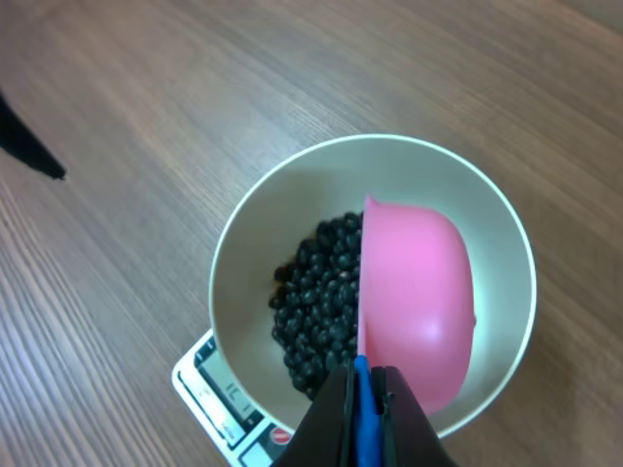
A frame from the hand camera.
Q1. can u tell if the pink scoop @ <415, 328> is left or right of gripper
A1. right

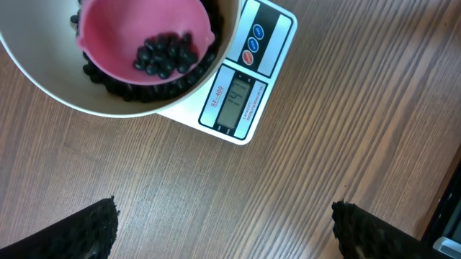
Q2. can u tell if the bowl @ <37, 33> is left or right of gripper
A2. left

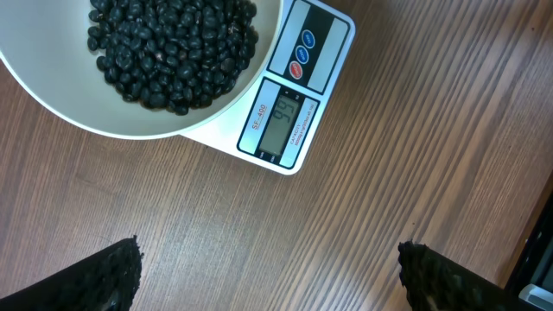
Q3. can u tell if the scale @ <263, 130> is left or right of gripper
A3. left

